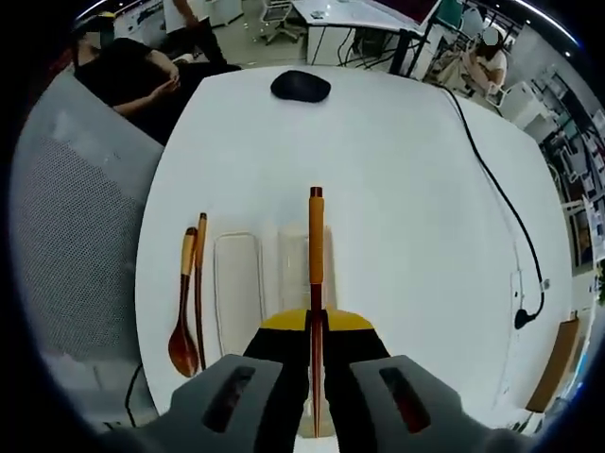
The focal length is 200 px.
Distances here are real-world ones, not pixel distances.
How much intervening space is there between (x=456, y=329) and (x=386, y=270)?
13.5cm

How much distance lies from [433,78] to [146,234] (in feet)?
7.62

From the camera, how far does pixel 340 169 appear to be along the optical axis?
238 millimetres

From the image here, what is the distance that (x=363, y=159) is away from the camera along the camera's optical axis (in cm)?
24.6

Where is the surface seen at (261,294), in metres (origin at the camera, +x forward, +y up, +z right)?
(0.186, -0.074, -0.051)

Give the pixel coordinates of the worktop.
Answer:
(396,169)

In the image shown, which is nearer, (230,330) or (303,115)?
(230,330)

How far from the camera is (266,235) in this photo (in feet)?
0.68

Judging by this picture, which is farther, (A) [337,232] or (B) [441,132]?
(B) [441,132]

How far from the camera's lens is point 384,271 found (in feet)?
0.66

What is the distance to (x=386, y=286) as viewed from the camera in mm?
194

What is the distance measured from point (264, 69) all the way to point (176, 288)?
0.42m

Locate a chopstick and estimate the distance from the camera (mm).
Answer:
(316, 255), 119 mm

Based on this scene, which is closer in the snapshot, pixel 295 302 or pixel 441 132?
pixel 295 302

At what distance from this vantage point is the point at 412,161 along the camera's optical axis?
250 millimetres

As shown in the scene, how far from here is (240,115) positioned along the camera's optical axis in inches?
10.52

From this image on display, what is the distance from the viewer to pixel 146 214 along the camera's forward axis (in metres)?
0.21

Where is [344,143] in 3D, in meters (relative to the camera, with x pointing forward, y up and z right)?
(0.253, 0.103, 0.043)

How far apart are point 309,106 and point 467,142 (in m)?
0.31
